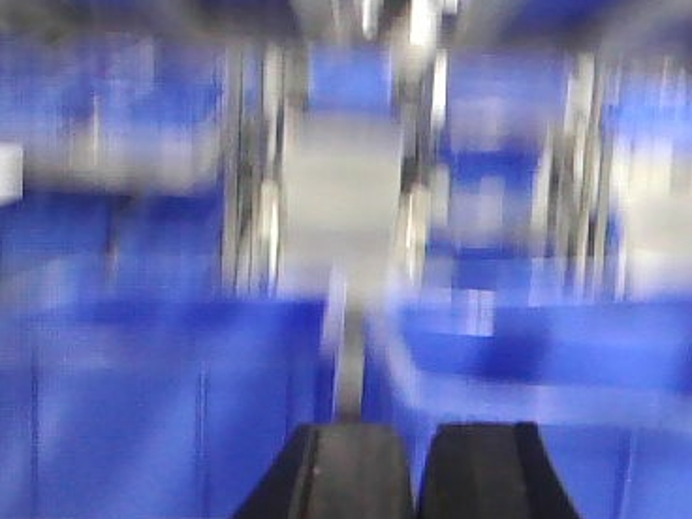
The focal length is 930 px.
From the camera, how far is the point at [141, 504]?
76.7 cm
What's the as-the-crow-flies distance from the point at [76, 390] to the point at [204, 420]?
10.3 cm
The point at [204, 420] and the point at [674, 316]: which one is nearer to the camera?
the point at [204, 420]
